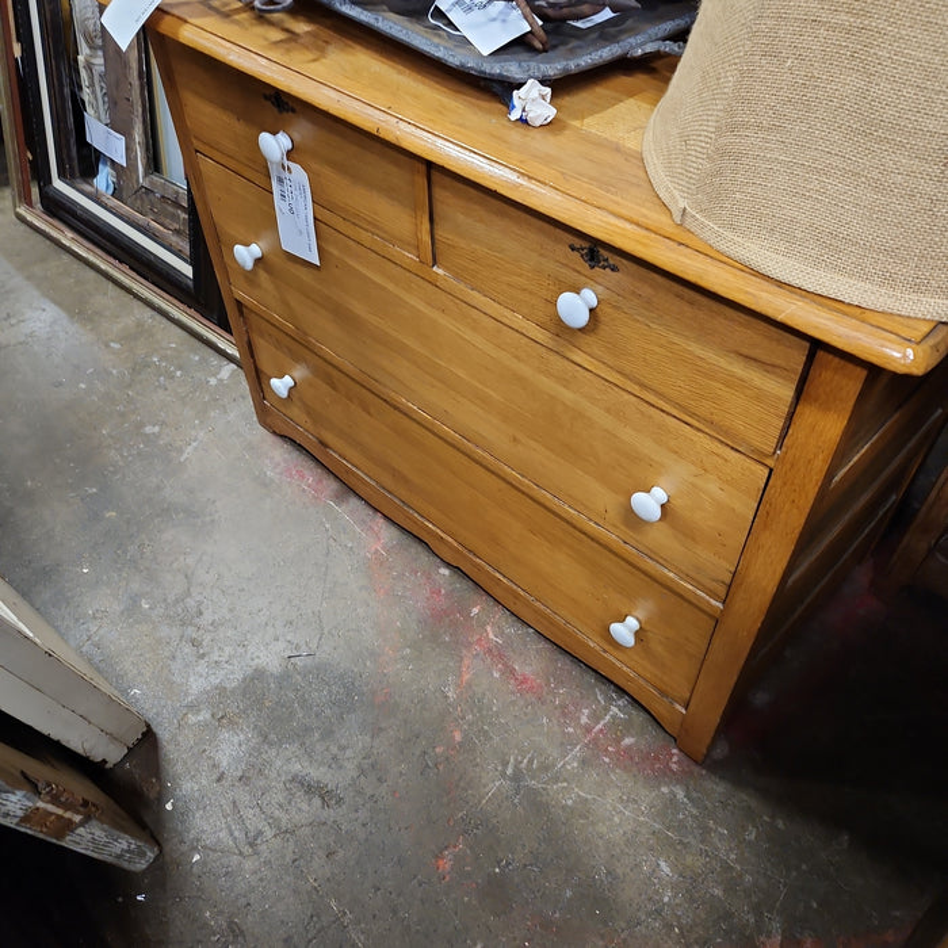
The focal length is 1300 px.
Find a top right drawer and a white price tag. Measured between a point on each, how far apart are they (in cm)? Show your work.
Top right drawer: pixel (625, 318), depth ≈ 130.0 cm
White price tag: pixel (294, 210), depth ≈ 158.4 cm
Offset in the image plane ≈ 40.7 cm
Depth offset = 158.4 − 130.0 = 28.4 cm
Total distance = √(offset in the image plane² + depth offset²) = √(40.7² + 28.4²) = 49.6 cm
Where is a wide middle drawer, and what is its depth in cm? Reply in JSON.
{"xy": [503, 392], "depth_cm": 149.5}
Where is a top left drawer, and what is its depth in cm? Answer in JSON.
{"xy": [317, 148], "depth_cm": 148.3}
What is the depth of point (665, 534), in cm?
142.3
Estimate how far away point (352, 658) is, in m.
1.778
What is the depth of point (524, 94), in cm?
131.5
